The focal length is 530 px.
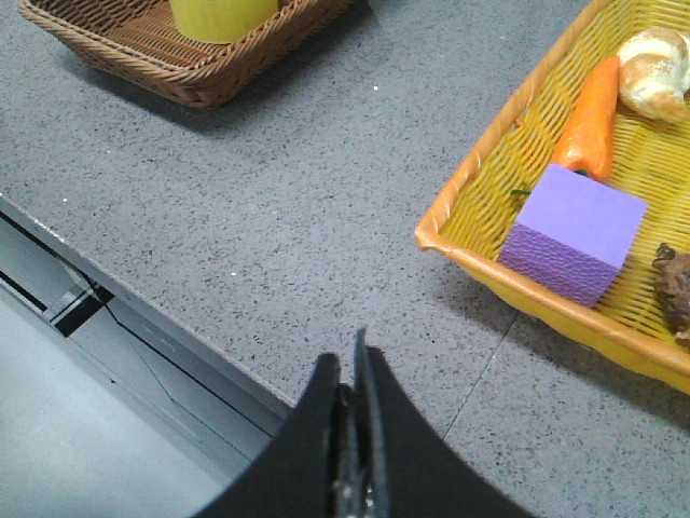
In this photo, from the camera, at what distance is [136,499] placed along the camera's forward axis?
1.062 m

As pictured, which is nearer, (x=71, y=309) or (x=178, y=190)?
(x=178, y=190)

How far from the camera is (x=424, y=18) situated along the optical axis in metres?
0.584

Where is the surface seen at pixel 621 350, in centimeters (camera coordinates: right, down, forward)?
(14.1, 5.2, 27.0)

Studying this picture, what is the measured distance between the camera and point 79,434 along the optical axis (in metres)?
1.150

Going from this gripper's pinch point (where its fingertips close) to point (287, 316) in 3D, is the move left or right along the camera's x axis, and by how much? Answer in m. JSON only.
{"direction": "left", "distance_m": 0.039}

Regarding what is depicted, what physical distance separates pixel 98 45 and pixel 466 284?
357 mm

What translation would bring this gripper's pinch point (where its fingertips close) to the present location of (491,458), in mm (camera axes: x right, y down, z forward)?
(79, 83, 175)

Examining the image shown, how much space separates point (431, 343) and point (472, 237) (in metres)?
0.072

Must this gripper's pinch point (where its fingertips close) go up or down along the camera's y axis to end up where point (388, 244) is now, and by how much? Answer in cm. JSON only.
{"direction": "up", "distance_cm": 3.3}

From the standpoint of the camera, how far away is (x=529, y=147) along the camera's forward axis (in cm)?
39.3

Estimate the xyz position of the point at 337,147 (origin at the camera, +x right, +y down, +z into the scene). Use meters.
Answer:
(-0.003, -0.085, 0.456)

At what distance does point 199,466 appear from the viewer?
109.7 cm

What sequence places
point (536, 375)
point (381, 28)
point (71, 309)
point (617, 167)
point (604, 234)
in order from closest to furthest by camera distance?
point (604, 234)
point (536, 375)
point (617, 167)
point (381, 28)
point (71, 309)

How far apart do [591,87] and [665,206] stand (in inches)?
4.20

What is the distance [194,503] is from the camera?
1.054 m

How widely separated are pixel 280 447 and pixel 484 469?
0.804 feet

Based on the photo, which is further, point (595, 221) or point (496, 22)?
point (496, 22)

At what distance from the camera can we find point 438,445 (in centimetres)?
7.7

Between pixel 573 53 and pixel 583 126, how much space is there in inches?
3.12

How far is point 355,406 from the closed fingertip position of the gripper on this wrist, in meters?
0.018

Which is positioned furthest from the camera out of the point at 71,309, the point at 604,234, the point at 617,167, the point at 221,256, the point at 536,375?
the point at 71,309

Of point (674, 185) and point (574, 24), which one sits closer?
point (674, 185)

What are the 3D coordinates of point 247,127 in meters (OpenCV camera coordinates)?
(-0.084, -0.106, 0.476)

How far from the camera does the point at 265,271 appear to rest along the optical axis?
375 millimetres

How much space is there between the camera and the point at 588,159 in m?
0.374

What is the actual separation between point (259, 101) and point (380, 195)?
0.537 ft
